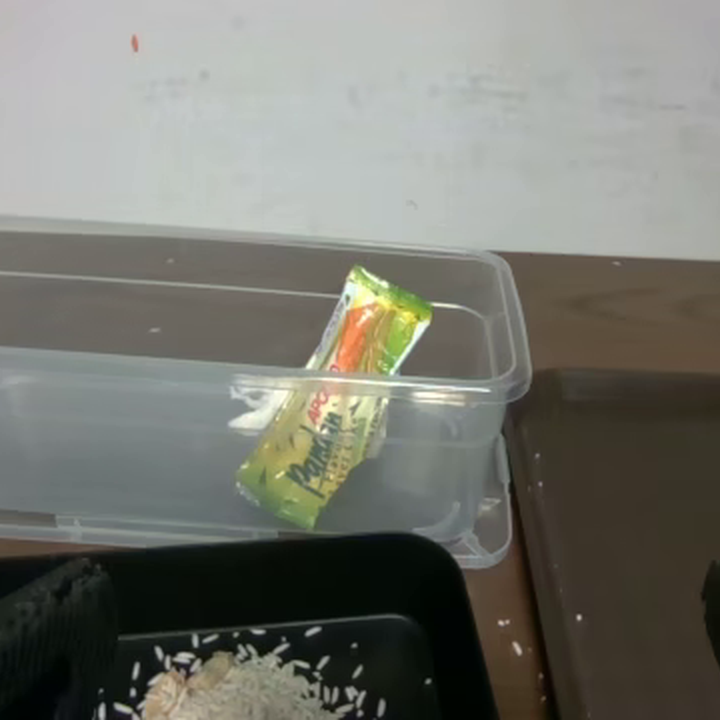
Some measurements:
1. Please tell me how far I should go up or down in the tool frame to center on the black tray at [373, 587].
13.2 cm down
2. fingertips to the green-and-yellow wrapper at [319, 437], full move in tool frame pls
3.7 cm left, 7.9 cm down and 16.4 cm forward
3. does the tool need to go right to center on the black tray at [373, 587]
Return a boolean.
false
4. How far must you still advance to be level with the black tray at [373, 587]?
13.1 cm
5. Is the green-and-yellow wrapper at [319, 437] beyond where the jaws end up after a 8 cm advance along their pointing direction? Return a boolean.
true
